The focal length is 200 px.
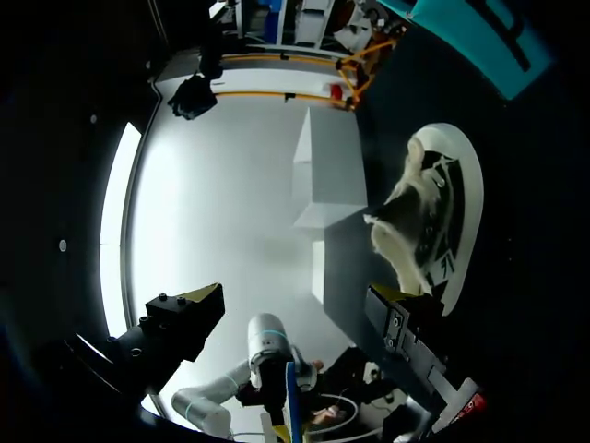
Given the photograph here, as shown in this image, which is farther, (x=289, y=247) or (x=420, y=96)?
(x=289, y=247)

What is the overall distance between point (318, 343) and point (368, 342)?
1403 mm

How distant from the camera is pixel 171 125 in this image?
1.777 metres

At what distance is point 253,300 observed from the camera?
1.541 m

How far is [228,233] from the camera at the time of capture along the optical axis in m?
1.625

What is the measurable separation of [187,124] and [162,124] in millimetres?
412

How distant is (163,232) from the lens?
61.70 inches

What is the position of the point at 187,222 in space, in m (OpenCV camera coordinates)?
(-1.005, 0.030, 1.604)

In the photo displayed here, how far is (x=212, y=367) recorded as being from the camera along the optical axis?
135.9 cm

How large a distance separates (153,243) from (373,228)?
200.8cm

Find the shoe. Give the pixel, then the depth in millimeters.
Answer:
(406,222), 160 millimeters

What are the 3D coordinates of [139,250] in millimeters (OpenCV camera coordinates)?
(-1617, 319, 1513)

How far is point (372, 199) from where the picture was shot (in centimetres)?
42.9

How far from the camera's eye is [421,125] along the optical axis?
244 mm

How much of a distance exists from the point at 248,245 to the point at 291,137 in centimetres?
113.6

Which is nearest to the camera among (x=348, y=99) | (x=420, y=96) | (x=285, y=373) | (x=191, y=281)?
(x=420, y=96)

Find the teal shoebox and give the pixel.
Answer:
(479, 41)

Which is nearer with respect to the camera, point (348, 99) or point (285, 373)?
point (285, 373)

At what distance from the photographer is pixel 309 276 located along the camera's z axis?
5.292 feet
